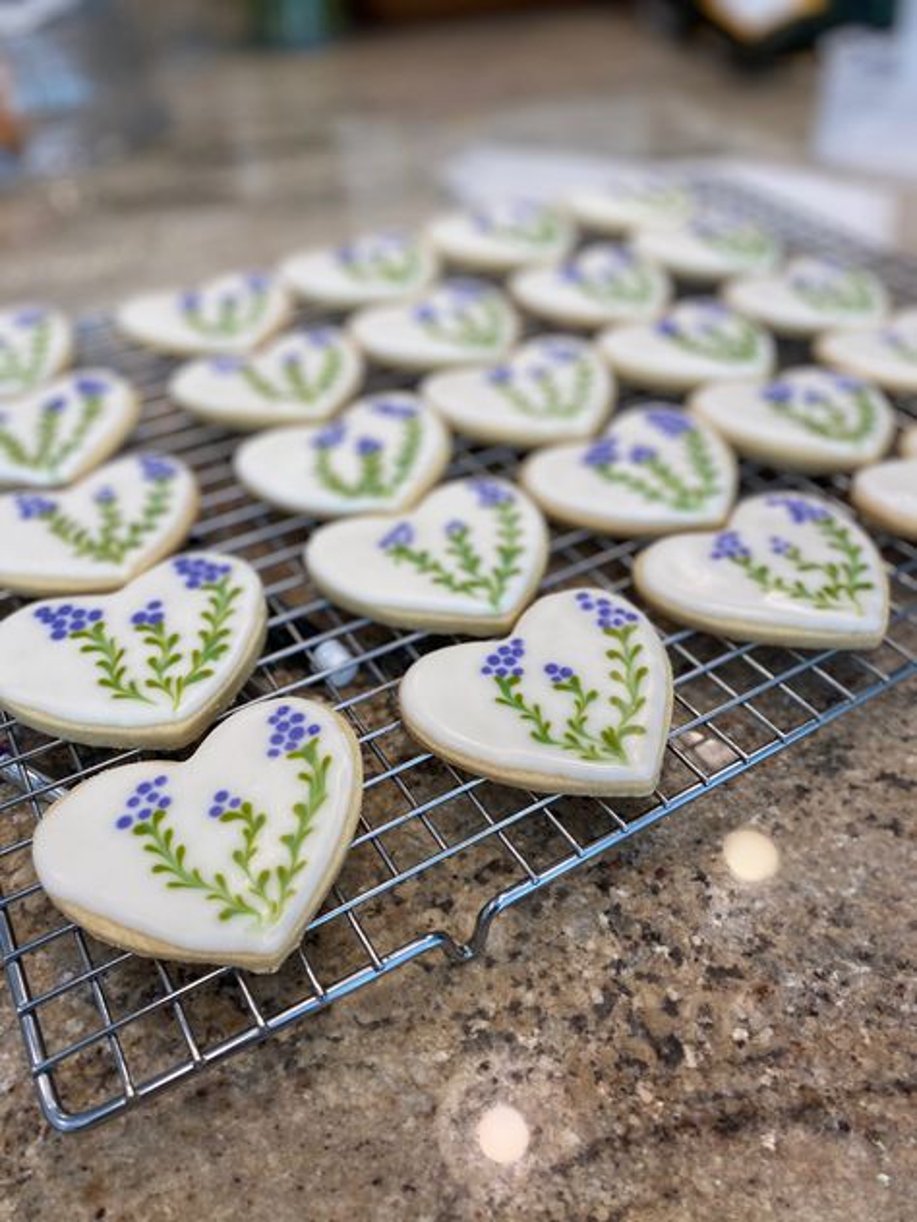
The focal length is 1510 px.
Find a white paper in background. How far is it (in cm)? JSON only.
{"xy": [600, 171], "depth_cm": 75.2}
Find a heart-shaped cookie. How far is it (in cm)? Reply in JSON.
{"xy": [211, 838], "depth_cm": 37.3}
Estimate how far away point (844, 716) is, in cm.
42.1
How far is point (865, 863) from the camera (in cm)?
39.0
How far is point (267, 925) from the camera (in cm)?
36.0
